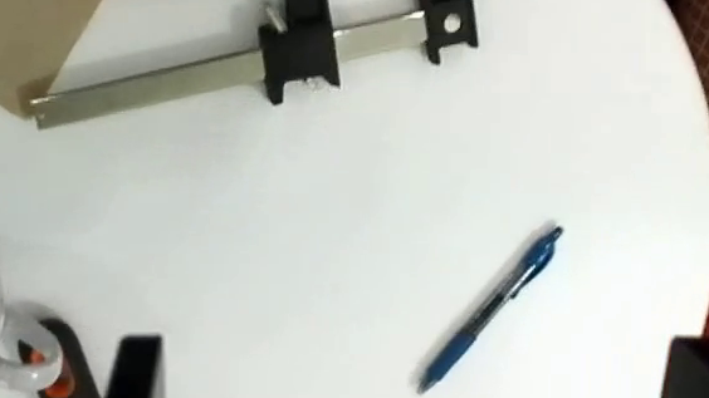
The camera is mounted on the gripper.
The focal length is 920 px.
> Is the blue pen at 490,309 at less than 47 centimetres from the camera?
No.
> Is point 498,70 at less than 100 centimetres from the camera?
Yes.
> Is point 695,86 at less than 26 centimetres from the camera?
No.
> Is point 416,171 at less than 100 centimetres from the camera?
Yes.
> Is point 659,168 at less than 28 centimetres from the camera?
No.
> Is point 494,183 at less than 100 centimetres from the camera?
Yes.
